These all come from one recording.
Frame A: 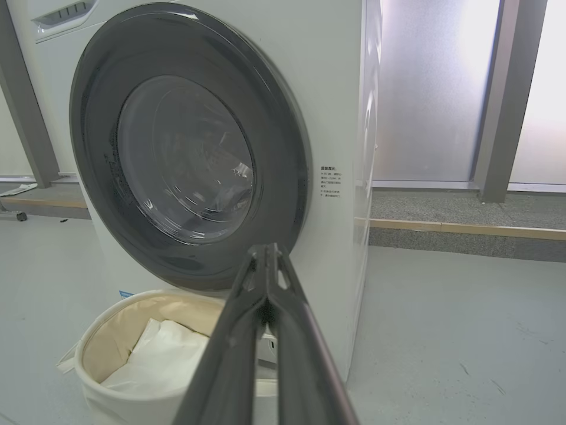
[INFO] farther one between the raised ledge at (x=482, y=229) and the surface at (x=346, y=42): the raised ledge at (x=482, y=229)
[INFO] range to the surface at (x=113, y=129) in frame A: 54.9 centimeters
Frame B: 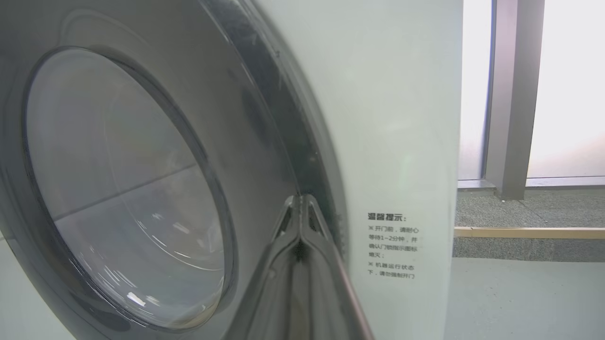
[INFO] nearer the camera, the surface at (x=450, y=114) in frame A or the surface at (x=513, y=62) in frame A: the surface at (x=513, y=62) in frame A
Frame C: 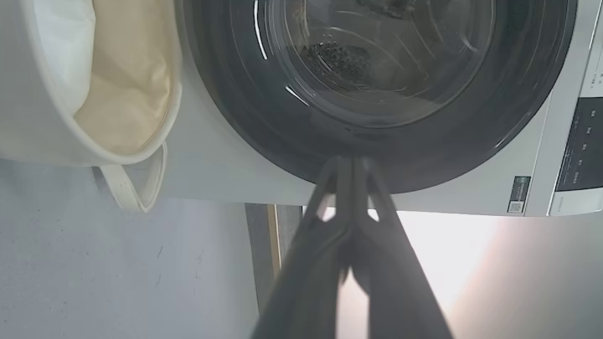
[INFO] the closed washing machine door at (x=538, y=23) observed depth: 45.0 centimeters
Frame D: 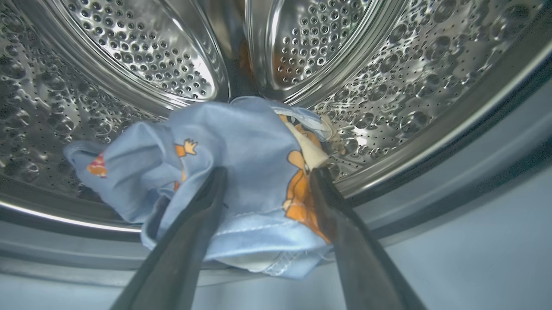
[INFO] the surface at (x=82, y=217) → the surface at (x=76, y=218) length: 0.3 centimeters
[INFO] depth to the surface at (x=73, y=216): 14.3 centimeters
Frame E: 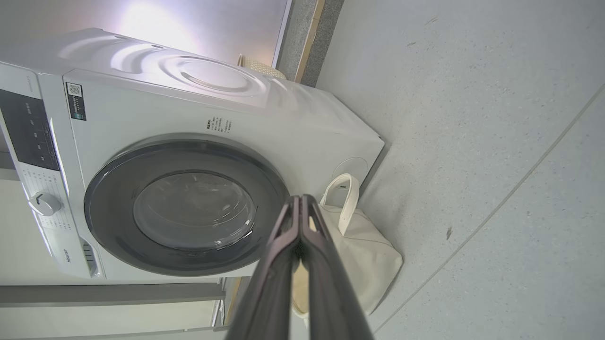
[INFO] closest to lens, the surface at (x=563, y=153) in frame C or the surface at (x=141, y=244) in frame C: the surface at (x=563, y=153) in frame C
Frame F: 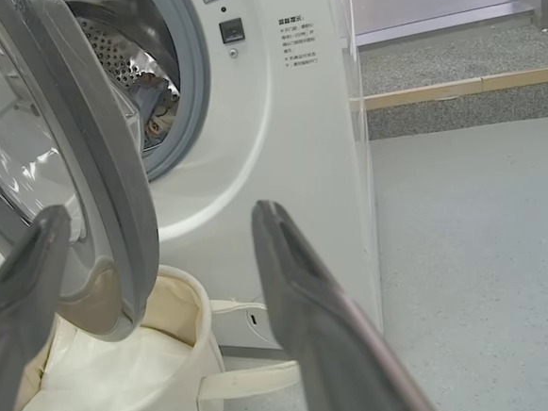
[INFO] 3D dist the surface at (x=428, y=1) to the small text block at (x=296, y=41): 104.0 centimeters
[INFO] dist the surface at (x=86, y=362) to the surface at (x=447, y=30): 119.5 centimeters
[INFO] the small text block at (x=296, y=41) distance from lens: 44.7 centimeters
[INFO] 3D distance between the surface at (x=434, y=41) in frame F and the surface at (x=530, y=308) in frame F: 81.5 centimeters
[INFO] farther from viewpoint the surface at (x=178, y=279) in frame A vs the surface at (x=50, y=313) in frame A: the surface at (x=50, y=313) in frame A
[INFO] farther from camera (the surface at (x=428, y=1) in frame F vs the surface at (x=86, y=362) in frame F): the surface at (x=428, y=1) in frame F
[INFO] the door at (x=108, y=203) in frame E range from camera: 50.5 centimeters
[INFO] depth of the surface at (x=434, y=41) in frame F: 132.5 centimeters
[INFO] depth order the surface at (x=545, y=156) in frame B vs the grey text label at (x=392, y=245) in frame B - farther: the surface at (x=545, y=156) in frame B
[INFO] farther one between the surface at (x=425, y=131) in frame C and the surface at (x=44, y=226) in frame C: the surface at (x=44, y=226) in frame C
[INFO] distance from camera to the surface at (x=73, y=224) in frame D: 13.8 centimeters
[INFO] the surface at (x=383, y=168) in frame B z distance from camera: 13.3 centimeters
